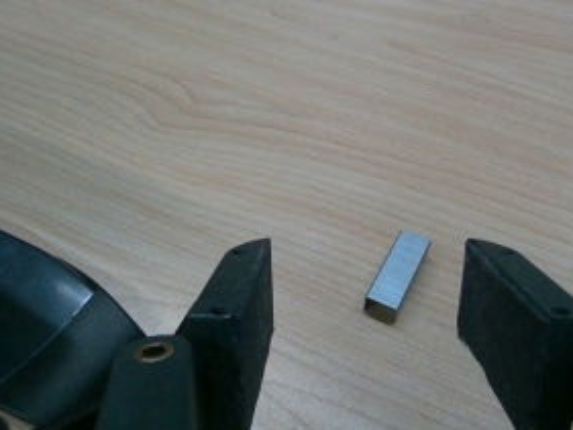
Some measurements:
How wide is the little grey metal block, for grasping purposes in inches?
0.5 inches
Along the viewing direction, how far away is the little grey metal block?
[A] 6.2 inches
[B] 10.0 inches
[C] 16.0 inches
[A]
